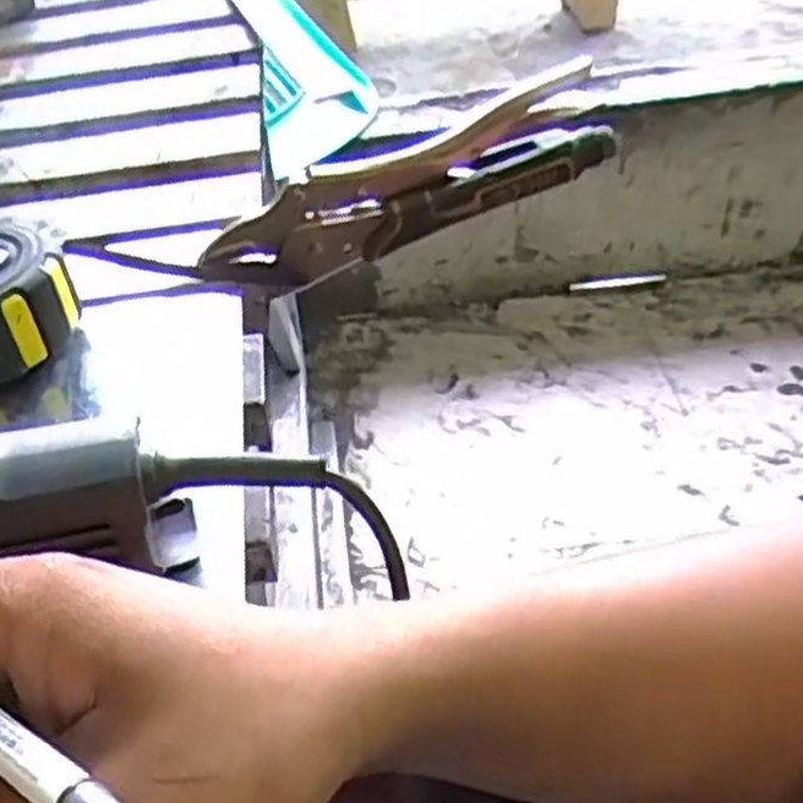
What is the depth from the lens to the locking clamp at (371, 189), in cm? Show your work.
Opposite edges: (229, 226), (586, 76)
Actual size across the line of sight: about 19.4 cm
Apparent size = sqrt((586 - 229)^2 + (226 - 76)^2) = 387 px
Focal length: about 940 px
Depth = focal length * actual size / apparent size = 940 * 19.4 / 387 = 47.1 cm
